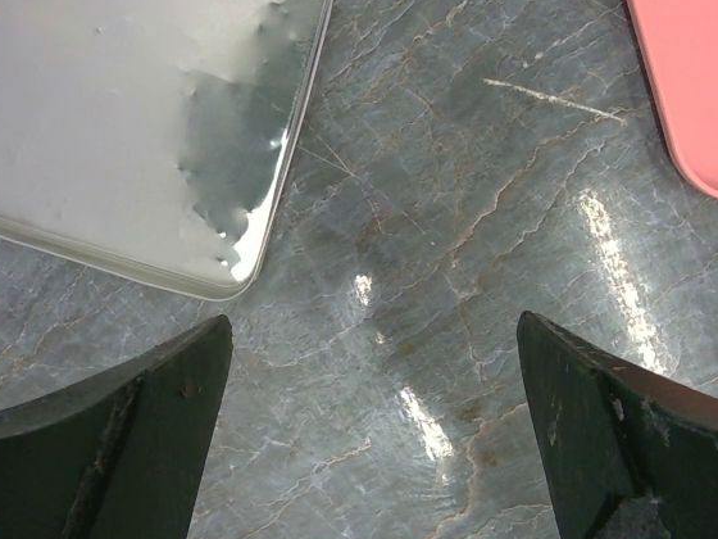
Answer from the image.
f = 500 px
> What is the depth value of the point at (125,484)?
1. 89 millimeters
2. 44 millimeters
1
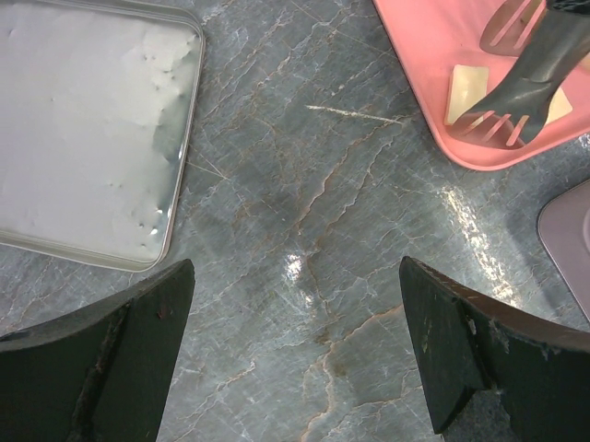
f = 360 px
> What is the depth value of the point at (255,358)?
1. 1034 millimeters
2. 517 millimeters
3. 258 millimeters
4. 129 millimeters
3
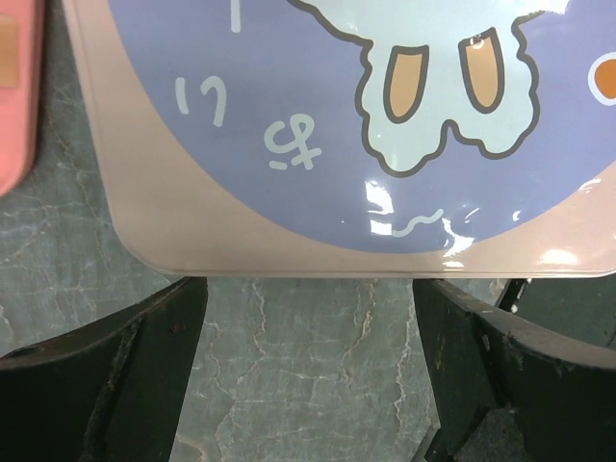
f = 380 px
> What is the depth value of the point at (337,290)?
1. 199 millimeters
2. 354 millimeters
1
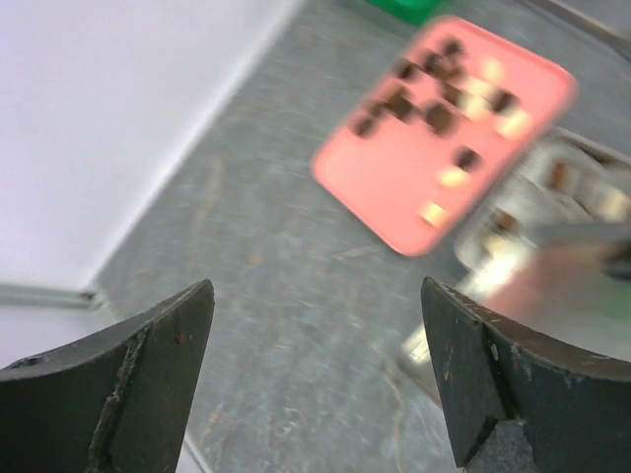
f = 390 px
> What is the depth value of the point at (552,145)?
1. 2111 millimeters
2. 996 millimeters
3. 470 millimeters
3
